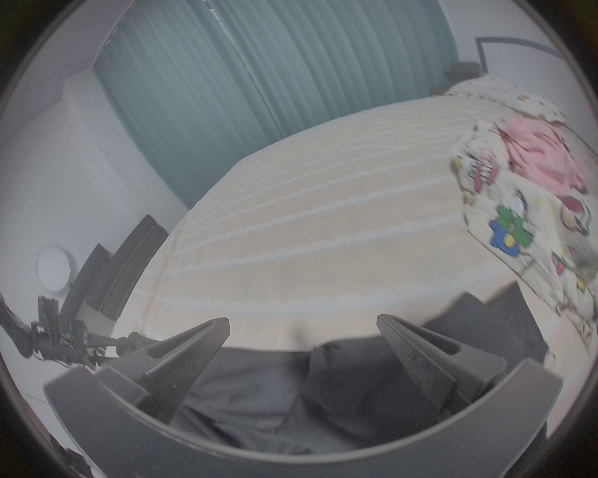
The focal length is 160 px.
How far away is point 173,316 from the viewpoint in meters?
0.228

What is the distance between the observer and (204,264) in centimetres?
29.3

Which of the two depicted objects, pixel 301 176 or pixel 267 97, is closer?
pixel 301 176

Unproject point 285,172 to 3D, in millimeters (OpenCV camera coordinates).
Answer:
(-37, -195, 448)

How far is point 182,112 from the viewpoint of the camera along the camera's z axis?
3.591ft

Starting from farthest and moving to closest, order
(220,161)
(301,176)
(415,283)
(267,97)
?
(220,161)
(267,97)
(301,176)
(415,283)

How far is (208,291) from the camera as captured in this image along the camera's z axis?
0.761 feet

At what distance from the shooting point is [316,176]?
0.342 metres

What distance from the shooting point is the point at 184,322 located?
20.8cm

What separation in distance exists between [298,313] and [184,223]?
677mm

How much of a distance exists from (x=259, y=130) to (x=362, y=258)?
1.510 m

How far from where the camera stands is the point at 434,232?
144 millimetres

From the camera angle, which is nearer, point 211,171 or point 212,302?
point 212,302

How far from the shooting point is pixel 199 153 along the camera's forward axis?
1435 mm

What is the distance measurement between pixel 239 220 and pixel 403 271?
12.88 inches

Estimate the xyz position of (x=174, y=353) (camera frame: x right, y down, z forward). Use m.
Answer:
(-0.047, 0.043, 0.043)

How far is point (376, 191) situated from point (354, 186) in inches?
1.65

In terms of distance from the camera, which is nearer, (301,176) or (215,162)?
(301,176)

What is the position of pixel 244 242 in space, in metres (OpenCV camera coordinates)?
(-0.096, 0.006, 0.280)

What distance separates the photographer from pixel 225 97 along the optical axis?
102.7 cm

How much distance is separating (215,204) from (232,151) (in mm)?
1182

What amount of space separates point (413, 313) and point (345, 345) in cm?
6.1

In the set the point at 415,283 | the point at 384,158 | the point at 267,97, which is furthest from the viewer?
the point at 267,97
